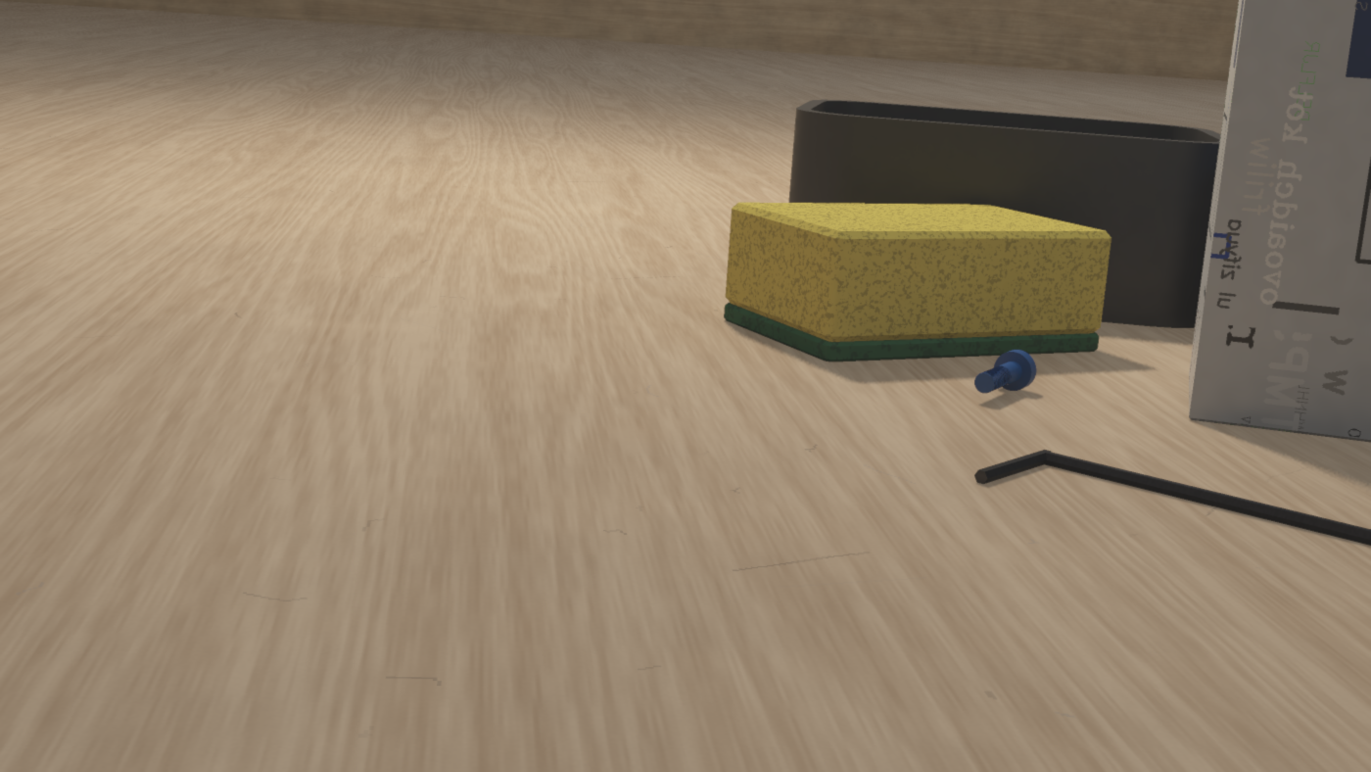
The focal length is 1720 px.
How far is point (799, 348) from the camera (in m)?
0.528
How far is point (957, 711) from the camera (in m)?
0.262
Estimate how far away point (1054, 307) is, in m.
0.549
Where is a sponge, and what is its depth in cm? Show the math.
Location: (914, 280)
Edge pixels: (727, 281), (1105, 285)
Size in pixels = √((1105 − 727)² + (285 − 281)²) = 378 px
Real size ≈ 12.2 cm
Distance from the camera = focal length × real size ÷ size in pixels = 1720 × 12.2 ÷ 378 = 55.5 cm
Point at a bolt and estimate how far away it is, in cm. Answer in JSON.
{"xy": [1008, 372], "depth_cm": 48.2}
